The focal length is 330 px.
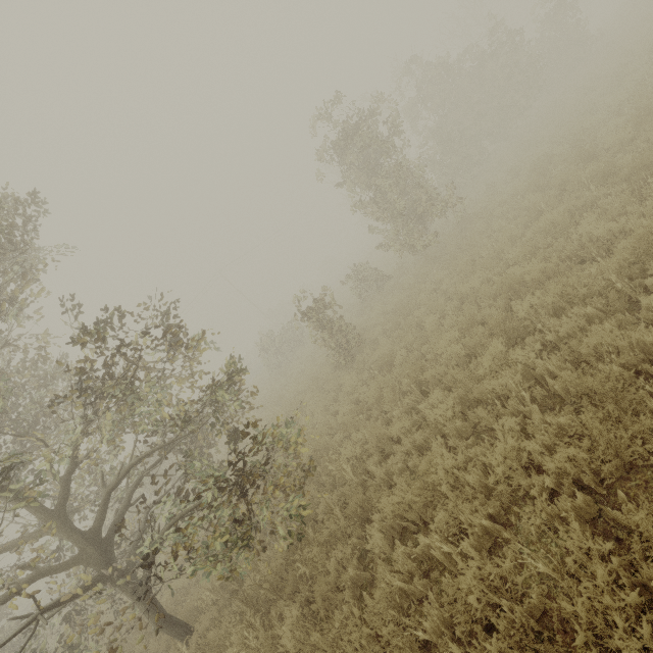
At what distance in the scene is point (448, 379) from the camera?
255 inches

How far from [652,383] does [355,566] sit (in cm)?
467

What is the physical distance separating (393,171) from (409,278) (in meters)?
4.47

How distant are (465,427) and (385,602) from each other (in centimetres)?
272

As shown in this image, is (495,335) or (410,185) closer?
(495,335)

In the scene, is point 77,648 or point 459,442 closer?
point 459,442

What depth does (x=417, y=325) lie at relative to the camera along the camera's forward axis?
1029cm

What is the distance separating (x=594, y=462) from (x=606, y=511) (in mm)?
463

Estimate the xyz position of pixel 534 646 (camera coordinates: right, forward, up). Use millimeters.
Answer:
(1736, 2730, -2675)

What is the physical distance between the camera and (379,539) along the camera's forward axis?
15.7 feet

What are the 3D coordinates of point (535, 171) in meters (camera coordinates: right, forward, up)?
(7.32, 11.45, 5.42)

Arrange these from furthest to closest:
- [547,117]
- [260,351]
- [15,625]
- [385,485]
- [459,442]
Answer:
1. [260,351]
2. [547,117]
3. [15,625]
4. [385,485]
5. [459,442]

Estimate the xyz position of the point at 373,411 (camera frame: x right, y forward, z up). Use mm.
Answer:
(1183, 8141, -2124)

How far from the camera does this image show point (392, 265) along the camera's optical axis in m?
19.6

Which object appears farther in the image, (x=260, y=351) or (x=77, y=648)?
(x=260, y=351)

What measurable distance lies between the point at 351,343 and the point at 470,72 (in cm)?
2048

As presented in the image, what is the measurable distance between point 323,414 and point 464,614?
6.97 meters

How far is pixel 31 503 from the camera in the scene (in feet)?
15.9

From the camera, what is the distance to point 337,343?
1255cm

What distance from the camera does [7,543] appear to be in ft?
14.3

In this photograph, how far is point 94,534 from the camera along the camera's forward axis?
6.12 metres

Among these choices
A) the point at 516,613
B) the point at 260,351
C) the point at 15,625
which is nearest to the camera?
the point at 516,613

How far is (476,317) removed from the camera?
7.16 metres
